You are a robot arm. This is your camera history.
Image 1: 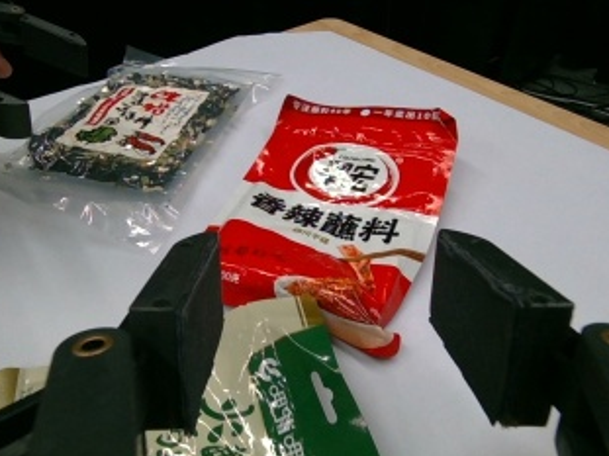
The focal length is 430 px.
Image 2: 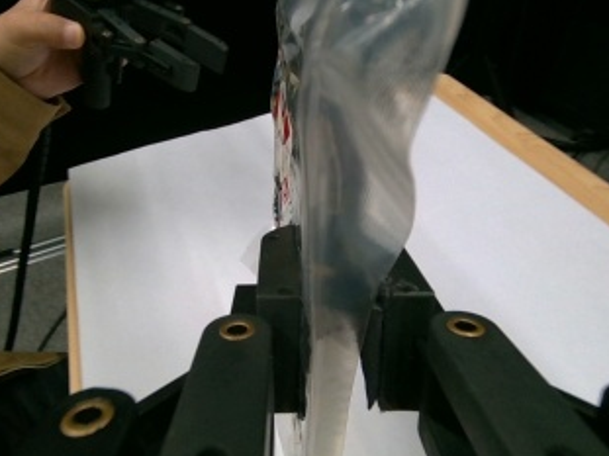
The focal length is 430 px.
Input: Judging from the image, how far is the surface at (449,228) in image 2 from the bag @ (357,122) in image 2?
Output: Around 39.4 cm.
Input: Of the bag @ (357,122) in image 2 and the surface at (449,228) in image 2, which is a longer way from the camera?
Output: the surface at (449,228) in image 2
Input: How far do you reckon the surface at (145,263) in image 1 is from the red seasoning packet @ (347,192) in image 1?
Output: It's about 15.6 cm.
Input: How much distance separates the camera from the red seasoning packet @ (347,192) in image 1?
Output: Somewhere near 32.8 cm.
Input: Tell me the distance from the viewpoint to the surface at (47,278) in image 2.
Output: It's 122.9 cm away.
